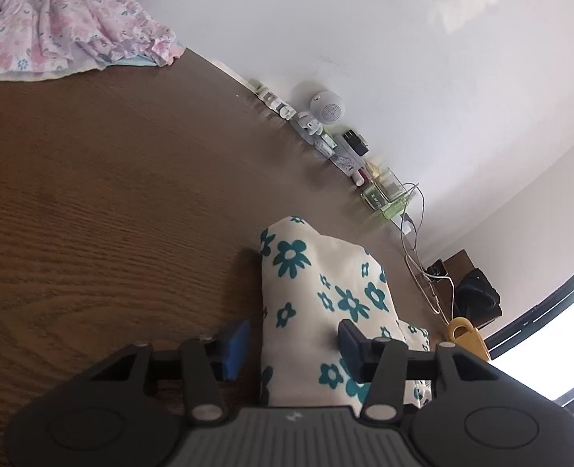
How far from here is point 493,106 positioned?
82.0 centimetres

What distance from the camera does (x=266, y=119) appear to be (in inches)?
20.99

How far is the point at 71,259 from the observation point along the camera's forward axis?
11.1 centimetres

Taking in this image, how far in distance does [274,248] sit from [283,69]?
561 millimetres

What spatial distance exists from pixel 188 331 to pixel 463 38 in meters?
0.941

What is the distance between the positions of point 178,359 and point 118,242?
8.4 centimetres

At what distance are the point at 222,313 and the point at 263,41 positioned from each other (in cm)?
59.0

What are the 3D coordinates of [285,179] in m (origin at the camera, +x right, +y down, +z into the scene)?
(-0.002, -0.072, 0.396)

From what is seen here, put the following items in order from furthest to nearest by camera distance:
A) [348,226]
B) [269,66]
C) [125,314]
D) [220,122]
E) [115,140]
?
[269,66] → [348,226] → [220,122] → [115,140] → [125,314]

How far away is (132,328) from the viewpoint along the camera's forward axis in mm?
116

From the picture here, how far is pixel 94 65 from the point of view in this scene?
0.201 metres

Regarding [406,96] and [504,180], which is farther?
[504,180]

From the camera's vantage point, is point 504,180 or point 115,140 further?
point 504,180

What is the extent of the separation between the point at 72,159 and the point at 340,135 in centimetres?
72.3

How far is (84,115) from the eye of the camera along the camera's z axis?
0.169 metres

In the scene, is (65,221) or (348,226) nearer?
(65,221)

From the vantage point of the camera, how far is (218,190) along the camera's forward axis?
9.81 inches

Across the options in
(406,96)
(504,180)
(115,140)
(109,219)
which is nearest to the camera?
(109,219)

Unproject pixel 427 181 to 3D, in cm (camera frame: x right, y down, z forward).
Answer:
(55.1, -21.2, 106.5)

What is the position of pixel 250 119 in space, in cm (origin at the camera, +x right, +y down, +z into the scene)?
(-6.0, -18.7, 45.7)

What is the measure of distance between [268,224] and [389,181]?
56.7 centimetres

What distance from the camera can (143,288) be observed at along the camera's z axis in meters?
0.135

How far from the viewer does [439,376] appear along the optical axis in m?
0.069
